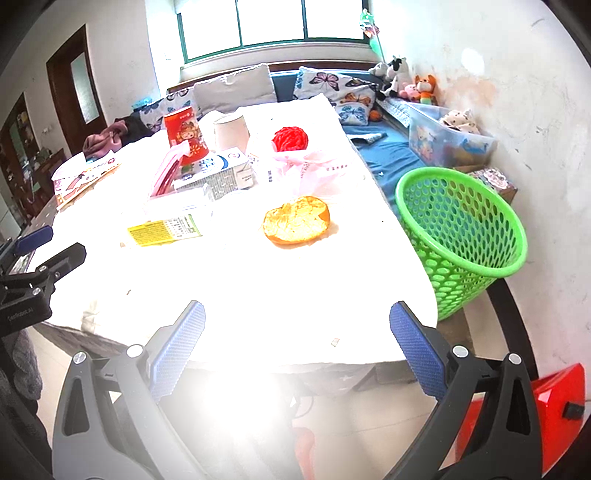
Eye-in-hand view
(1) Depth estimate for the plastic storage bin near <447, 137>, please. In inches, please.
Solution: 27.8
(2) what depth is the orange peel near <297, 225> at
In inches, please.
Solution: 9.3
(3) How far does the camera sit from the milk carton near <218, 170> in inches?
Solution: 10.9
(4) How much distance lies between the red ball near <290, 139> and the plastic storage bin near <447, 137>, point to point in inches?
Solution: 30.2
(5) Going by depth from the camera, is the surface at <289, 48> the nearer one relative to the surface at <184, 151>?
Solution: no
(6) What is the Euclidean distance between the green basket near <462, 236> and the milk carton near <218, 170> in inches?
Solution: 20.4
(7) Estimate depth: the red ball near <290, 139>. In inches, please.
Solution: 12.8
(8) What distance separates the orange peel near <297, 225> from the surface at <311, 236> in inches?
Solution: 0.8
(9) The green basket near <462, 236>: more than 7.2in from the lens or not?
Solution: yes
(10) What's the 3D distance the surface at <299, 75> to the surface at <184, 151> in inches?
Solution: 61.3
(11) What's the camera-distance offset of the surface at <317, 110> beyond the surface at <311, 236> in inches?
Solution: 12.5
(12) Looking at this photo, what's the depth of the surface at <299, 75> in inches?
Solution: 53.7
